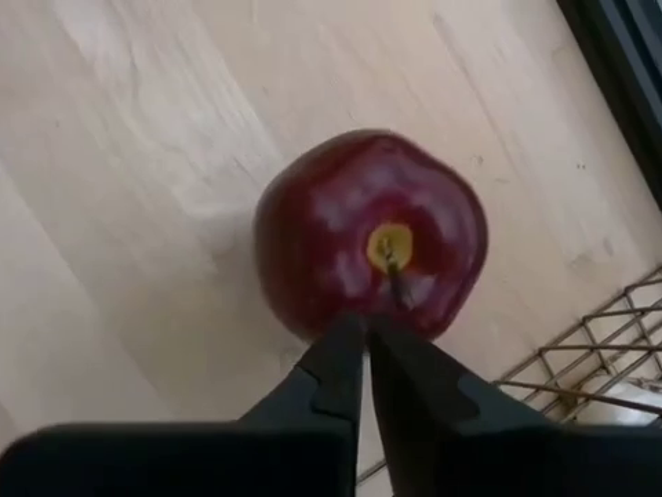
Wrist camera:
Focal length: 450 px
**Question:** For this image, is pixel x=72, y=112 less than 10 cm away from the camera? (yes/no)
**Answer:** no

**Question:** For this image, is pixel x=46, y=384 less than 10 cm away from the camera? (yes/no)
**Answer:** no

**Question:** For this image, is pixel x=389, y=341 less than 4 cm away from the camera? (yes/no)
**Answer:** no

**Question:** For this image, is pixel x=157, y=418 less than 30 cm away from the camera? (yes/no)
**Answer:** yes

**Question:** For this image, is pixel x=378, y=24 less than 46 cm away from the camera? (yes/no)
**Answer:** yes

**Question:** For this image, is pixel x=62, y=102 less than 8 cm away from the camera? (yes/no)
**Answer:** no

